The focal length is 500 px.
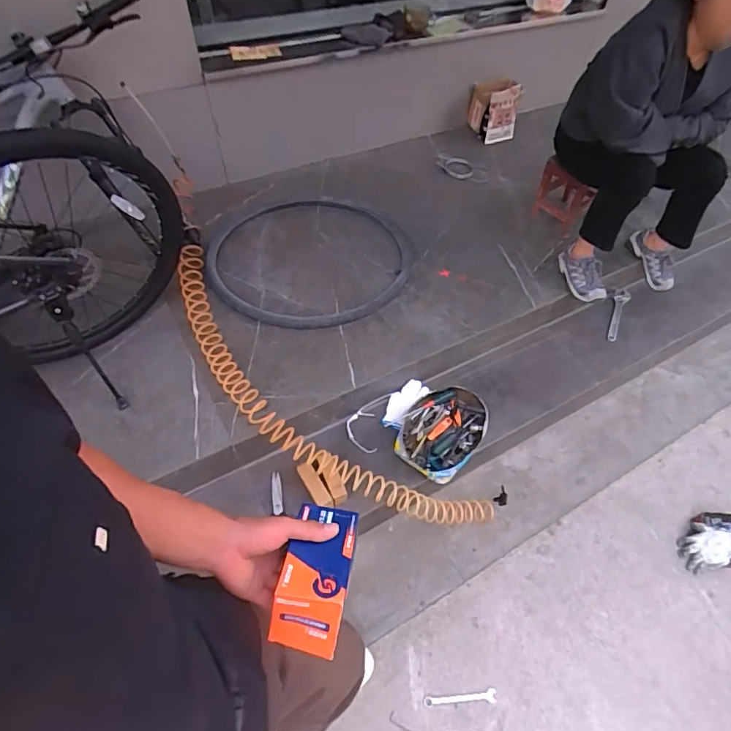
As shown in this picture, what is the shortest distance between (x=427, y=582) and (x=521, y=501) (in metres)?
0.40

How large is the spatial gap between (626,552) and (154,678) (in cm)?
153.3

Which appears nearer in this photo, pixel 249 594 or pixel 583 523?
pixel 249 594

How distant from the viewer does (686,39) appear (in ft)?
3.82

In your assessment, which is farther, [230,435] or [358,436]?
[358,436]

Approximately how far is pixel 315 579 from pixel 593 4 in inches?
93.97

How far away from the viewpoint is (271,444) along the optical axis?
4.591 ft

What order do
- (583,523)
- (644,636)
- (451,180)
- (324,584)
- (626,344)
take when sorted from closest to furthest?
(324,584) → (644,636) → (583,523) → (626,344) → (451,180)

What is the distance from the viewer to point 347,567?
0.59m

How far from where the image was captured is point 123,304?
1.50 meters

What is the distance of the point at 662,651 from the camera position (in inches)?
51.85

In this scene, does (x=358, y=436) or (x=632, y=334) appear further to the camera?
(x=632, y=334)

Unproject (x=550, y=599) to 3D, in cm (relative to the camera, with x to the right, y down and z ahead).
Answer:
(53.0, 67.0, 138.9)

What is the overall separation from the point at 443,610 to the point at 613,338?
1.12m

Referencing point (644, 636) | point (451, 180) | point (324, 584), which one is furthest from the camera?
point (451, 180)

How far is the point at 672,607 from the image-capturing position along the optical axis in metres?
1.38

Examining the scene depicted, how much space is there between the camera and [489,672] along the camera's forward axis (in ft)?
4.24

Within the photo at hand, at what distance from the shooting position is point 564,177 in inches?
68.70

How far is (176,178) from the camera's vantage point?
1792 millimetres

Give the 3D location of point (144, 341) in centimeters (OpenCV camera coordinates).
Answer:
(-65.9, -7.1, 154.6)

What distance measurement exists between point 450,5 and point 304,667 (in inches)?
84.10

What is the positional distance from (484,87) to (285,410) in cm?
159.1

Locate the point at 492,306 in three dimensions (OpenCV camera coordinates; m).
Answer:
(0.448, -0.206, 1.717)
